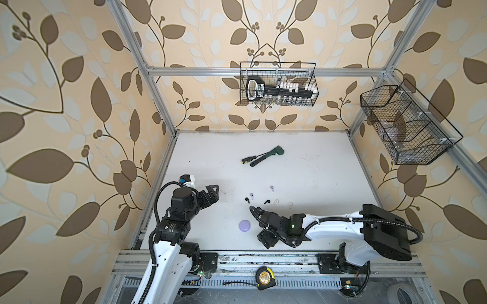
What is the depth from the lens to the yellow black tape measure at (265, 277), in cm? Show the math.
Edges: (255, 279), (275, 275)
Physical size ≈ 7.4 cm
Apparent size = √((275 − 255)² + (279 − 275)²) = 20 px
Focal length ≈ 190 px
Distance from the camera = focal length × physical size ÷ apparent size = 190 × 7.4 ÷ 20 = 70.3 cm
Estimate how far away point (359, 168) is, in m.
1.057
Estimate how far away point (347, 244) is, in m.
0.646
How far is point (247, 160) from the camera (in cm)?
105.5
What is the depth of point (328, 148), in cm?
113.2
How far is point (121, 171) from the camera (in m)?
0.782
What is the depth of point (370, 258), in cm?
54.2
